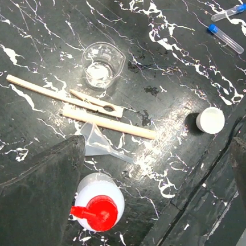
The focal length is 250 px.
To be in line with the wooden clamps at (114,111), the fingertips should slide 7.1 cm left.
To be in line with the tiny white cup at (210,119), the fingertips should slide 8.7 cm right.
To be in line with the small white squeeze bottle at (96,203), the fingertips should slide 6.3 cm left.
